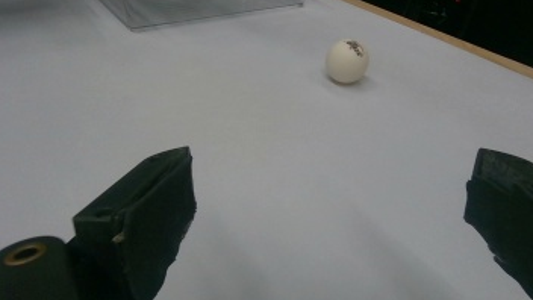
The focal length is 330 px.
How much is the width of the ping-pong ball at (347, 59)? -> 1.5 in
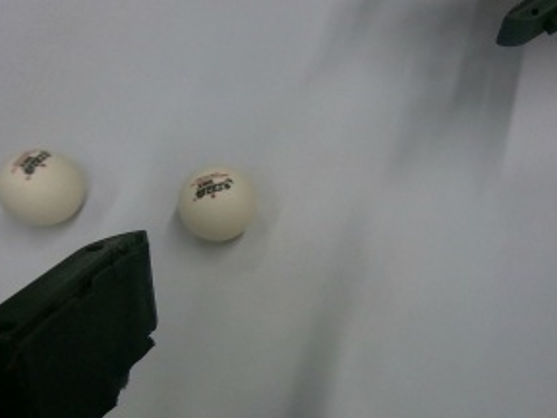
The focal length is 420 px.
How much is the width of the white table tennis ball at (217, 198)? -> 1.5 in
